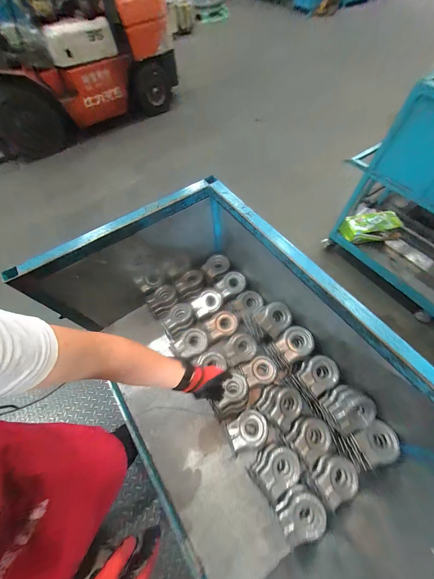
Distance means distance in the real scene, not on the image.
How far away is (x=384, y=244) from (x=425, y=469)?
1.412 metres

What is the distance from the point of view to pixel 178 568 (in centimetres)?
70.7

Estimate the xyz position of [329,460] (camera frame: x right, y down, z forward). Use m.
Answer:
(0.322, 0.491, 0.560)

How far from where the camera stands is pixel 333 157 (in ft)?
5.000

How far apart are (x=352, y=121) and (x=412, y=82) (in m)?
0.276

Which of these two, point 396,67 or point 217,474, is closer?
point 217,474

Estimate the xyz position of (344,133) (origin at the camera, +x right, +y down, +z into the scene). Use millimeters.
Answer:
(836, -1014, 1430)

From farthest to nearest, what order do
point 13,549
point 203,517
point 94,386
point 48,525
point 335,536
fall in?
point 94,386 > point 203,517 > point 335,536 > point 48,525 > point 13,549

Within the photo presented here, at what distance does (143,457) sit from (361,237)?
1784mm

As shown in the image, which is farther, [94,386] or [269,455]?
[94,386]

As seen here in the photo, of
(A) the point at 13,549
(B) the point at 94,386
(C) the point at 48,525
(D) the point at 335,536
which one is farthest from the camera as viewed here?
(B) the point at 94,386

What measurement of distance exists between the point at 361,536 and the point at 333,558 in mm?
84

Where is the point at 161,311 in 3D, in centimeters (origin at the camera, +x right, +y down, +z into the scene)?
(-22.1, 9.4, 84.5)

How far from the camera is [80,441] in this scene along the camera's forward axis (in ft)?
1.595

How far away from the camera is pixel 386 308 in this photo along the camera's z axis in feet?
5.222

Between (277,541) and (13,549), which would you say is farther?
(277,541)

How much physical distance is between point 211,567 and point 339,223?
1.896 meters

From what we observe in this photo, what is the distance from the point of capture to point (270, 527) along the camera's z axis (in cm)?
53.8

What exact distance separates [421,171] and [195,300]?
140.1 cm

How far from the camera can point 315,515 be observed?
1.663 ft

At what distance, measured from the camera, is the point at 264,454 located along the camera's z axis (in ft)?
1.957

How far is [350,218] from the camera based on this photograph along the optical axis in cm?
156.3

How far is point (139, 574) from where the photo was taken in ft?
0.884
